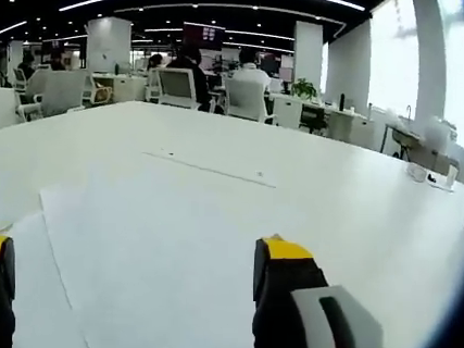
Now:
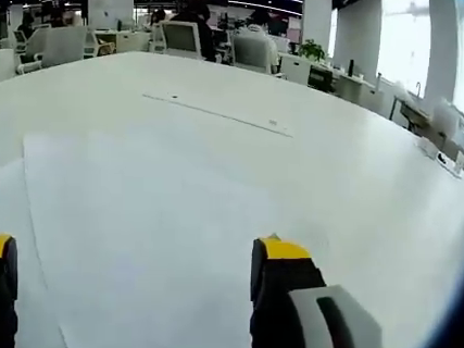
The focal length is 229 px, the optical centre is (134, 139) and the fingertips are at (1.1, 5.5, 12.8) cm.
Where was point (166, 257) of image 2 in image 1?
[171, 290]
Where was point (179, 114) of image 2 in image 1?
[176, 171]
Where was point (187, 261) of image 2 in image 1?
[188, 292]
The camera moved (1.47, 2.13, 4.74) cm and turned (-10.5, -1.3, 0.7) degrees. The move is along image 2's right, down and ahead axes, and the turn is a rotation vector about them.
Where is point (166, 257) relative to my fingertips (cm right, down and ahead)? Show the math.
In image 1: (171, 290)
Lens distortion: too large to triangulate
Depth by eye ~ 14.4 cm
Right of the camera ~ 2.3 cm
Down from the camera ~ 8.3 cm
From the fingertips = (right, down, depth) - fingertips = (2.3, 8.3, 14.4) - (1.1, 5.5, 12.8) = (1.2, 2.8, 1.6) cm
Would the fingertips close on that exact spot? no
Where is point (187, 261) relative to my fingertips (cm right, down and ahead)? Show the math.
In image 1: (188, 292)
Lens distortion: too large to triangulate
Depth by eye ~ 14.0 cm
Right of the camera ~ 3.7 cm
Down from the camera ~ 8.5 cm
From the fingertips = (right, down, depth) - fingertips = (3.7, 8.5, 14.0) - (1.1, 5.5, 12.8) = (2.6, 3.0, 1.2) cm
Would the fingertips close on that exact spot? no
